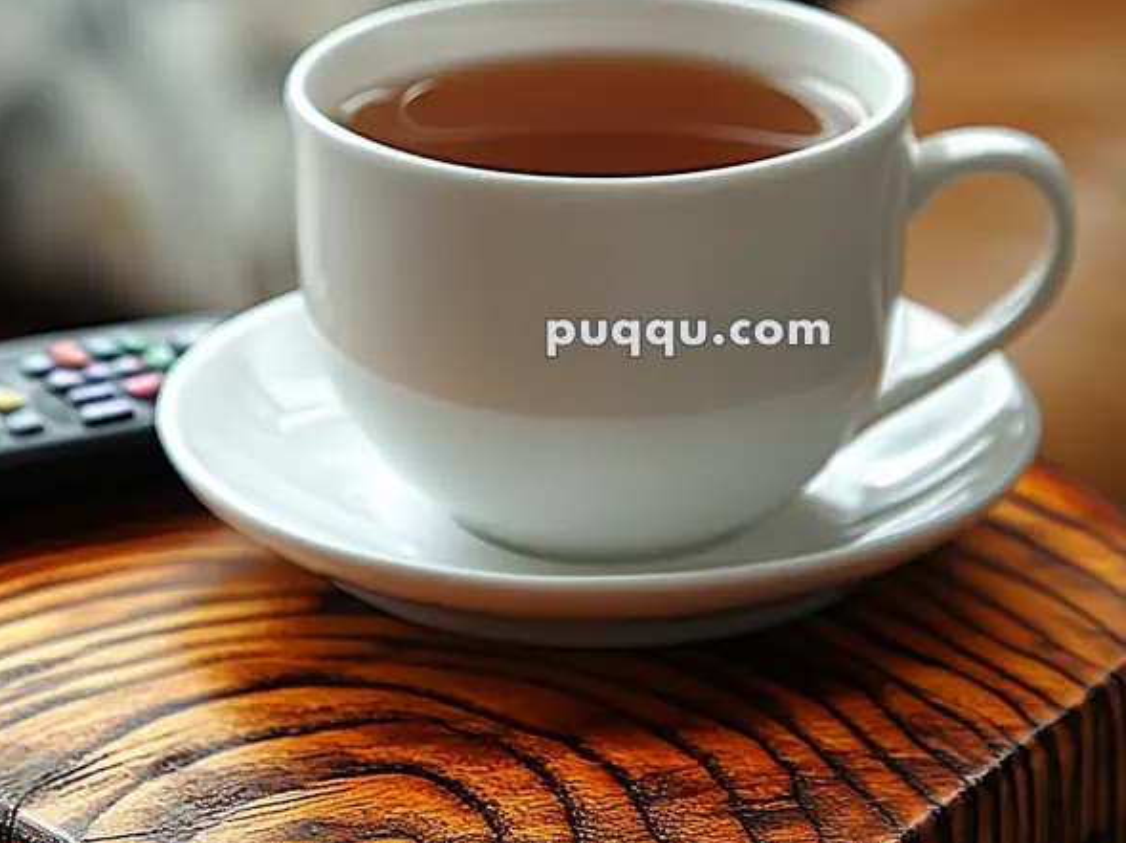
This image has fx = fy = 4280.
### So how far away from us is the cup handle in this picture (centimeters)?
73.9 cm.

### What's the depth to the white saucer (centimeters)?
67.9 cm.

### How far from the cup handle at (1027, 287) is the white teacup at (627, 264) (centimeters)?
10.0 cm.

### What is the depth value of the white teacup (centimeters)?
67.1 cm.

### Let me know the depth of the spot at pixel (471, 616). Report lengths in centimeters.
69.9 cm.

### So how far away from us is the spot at pixel (498, 346) in this picture (centimeters)?
68.0 cm.

### I need to know which is nearer the camera, the spot at pixel (511, 671) or the spot at pixel (90, 194).
The spot at pixel (511, 671).

### So how far is the white saucer at (484, 587) from the spot at pixel (90, 194) (centimeters)?
37.0 cm.

